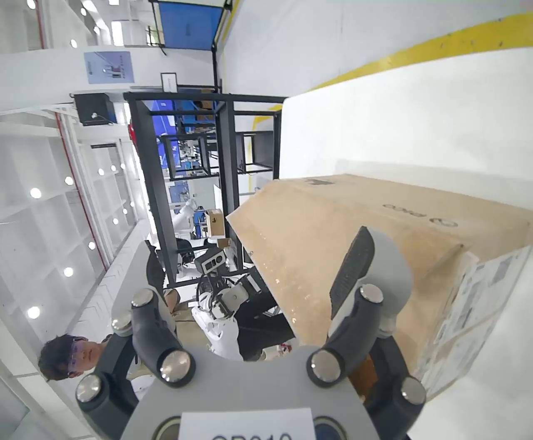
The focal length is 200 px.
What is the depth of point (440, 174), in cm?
25.1
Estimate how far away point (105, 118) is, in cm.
290.4
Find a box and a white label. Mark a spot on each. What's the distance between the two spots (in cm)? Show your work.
Box: at (441, 236), depth ≈ 12.5 cm
White label: at (278, 423), depth ≈ 4.5 cm
Difference in the image plane ≈ 12.2 cm
Depth difference = 12.5 − 4.5 = 8.0 cm
Total distance = √(difference in the image plane² + depth difference²) = √(12.2² + 8.0²) = 14.6 cm
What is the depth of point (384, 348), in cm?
7.2
